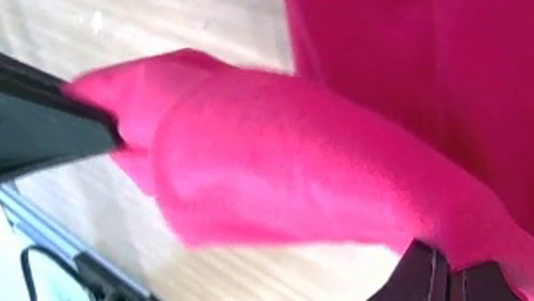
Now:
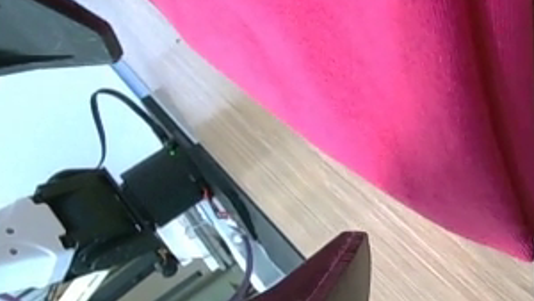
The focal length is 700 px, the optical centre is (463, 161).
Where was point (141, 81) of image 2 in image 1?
[77, 237]
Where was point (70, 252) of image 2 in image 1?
out of view
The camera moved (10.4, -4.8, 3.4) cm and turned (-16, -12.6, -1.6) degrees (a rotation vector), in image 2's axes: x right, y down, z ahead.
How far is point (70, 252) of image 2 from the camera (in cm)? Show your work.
Match in image 1: out of view, so can't triangulate
Estimated depth ≈ 56.3 cm
